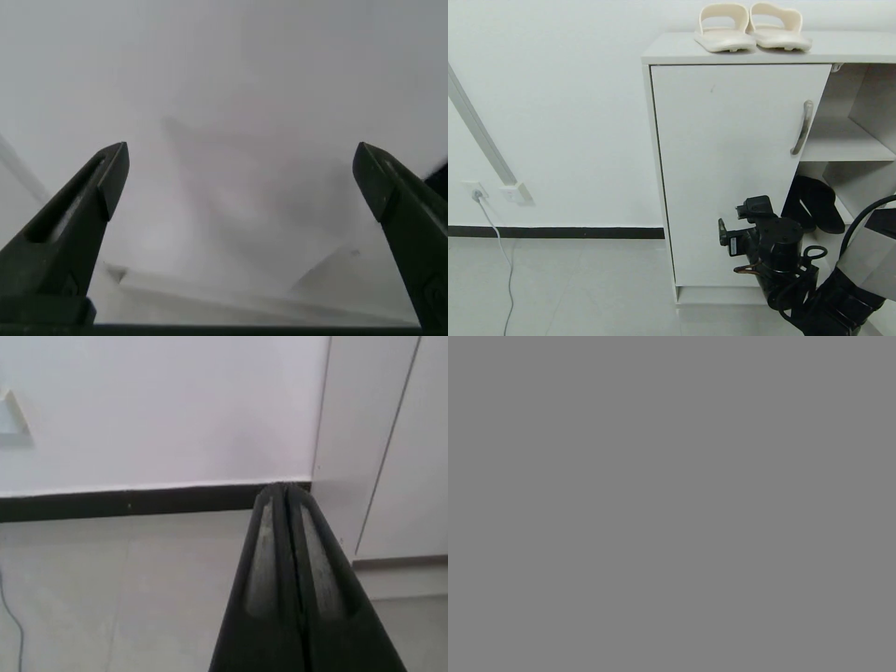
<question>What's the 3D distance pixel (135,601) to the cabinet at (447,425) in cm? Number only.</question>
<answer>48</answer>
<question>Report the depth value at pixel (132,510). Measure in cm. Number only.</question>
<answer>69</answer>
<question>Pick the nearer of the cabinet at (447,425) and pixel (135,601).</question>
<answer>cabinet at (447,425)</answer>
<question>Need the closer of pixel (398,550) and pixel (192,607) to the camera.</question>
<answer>pixel (398,550)</answer>
